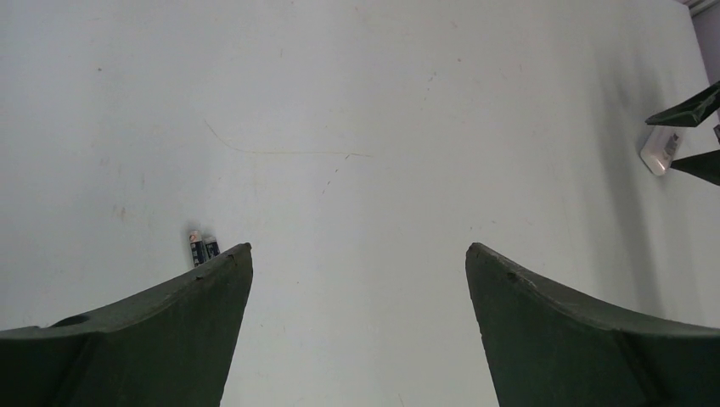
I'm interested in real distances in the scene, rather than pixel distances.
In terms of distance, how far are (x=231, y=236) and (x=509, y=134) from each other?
36.3 cm

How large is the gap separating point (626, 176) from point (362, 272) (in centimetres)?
45.1

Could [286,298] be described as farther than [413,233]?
No

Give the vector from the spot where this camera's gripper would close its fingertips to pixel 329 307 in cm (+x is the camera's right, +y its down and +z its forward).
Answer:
(-3.0, 7.7, 19.0)

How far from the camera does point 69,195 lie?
283 mm

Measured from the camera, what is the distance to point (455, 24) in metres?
0.478

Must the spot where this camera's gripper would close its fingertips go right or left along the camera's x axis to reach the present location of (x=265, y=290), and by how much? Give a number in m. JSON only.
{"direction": "left", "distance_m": 0.084}

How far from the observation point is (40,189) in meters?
0.278

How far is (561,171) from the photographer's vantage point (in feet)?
1.621

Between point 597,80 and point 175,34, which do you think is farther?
point 597,80

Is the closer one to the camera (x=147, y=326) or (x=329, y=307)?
(x=147, y=326)

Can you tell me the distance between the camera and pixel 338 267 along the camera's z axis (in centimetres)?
35.1

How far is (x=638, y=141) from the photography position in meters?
0.574

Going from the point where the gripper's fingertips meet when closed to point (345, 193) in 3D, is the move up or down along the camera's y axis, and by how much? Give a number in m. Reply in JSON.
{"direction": "up", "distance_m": 0.029}

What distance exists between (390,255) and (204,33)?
28.4 cm

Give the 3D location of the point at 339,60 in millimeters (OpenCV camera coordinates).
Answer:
(-26, -157, 399)

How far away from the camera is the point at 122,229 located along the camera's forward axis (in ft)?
0.958

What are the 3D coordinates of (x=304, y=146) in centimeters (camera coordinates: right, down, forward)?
(-5.8, -5.7, 36.4)

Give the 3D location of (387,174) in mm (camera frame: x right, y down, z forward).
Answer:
(27, -32, 391)

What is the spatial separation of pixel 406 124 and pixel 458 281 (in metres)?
0.185

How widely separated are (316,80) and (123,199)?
0.212 meters

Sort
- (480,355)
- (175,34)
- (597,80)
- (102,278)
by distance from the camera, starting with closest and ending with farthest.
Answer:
(102,278) < (175,34) < (480,355) < (597,80)

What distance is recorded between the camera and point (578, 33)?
1.892 ft

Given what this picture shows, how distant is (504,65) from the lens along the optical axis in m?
0.497

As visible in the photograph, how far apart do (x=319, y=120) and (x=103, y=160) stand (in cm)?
19.3

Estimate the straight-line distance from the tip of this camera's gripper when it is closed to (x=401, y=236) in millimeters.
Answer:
237

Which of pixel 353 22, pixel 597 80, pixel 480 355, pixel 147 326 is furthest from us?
pixel 597 80
